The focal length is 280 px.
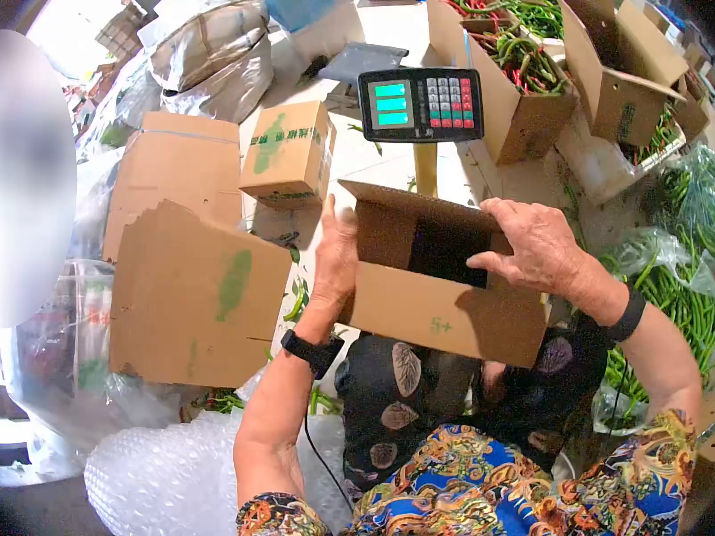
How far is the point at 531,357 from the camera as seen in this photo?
0.303 m

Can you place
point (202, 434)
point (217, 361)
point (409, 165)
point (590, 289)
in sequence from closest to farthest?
point (590, 289), point (202, 434), point (217, 361), point (409, 165)

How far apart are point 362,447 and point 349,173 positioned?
785 millimetres

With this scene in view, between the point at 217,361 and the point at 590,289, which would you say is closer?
the point at 590,289

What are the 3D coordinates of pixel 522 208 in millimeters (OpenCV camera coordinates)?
(171, -63, 244)

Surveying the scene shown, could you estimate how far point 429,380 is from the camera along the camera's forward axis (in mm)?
640

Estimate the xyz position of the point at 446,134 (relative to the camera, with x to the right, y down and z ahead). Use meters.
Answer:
(0.174, -0.262, 0.472)

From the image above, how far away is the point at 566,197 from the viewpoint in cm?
65.0

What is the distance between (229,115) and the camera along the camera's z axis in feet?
3.114

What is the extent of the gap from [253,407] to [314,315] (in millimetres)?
136

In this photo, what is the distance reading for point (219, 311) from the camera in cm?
68.6

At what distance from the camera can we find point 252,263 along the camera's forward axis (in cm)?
73.6

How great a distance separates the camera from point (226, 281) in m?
0.689

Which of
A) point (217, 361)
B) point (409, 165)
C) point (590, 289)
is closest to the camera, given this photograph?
point (590, 289)

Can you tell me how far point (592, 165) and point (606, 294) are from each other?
30.93 inches

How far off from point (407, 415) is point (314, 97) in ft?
3.556

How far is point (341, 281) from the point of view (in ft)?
1.074

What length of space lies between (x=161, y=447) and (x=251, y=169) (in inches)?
31.07

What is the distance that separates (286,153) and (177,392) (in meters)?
0.766

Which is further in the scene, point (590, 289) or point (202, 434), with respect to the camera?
point (202, 434)

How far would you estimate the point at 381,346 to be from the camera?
1.089 ft

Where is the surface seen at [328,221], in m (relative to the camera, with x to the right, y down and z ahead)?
(-0.039, -0.062, 0.365)
